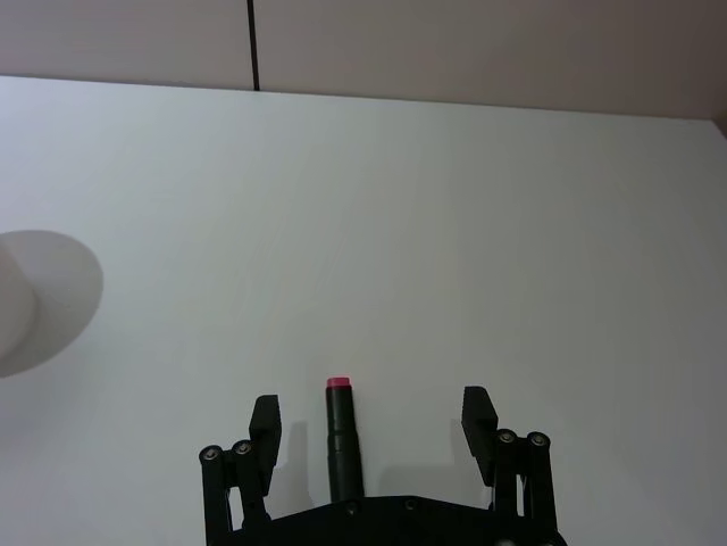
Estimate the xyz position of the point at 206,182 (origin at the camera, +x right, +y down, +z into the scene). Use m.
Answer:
(-0.109, -0.064, 0.316)

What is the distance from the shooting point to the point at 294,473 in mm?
226

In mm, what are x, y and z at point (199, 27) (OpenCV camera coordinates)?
(-117, -178, 322)

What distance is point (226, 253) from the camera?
0.288 metres

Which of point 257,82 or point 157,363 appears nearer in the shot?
point 157,363

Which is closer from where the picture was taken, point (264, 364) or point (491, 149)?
point (264, 364)

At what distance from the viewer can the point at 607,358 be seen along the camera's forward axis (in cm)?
28.9

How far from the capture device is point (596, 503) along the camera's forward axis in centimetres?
24.1

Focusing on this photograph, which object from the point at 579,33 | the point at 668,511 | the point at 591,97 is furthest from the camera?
the point at 591,97

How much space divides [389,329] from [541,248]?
0.451 ft

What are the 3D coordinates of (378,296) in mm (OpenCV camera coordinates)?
(12, 15, 287)

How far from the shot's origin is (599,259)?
0.332 metres

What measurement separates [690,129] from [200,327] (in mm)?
469

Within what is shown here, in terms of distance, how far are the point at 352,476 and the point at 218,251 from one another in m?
0.159

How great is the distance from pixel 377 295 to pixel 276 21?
21.2 cm

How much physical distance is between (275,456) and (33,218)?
241 millimetres

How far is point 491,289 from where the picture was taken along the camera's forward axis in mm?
303

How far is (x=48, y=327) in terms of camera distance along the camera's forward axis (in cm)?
24.6

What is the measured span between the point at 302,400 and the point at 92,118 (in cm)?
26.7

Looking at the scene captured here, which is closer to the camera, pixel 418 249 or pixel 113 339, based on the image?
pixel 113 339

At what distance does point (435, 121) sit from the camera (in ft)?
1.248

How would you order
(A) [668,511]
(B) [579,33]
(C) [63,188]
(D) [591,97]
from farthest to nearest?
(D) [591,97] > (B) [579,33] > (C) [63,188] > (A) [668,511]

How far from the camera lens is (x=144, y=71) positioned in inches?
13.68
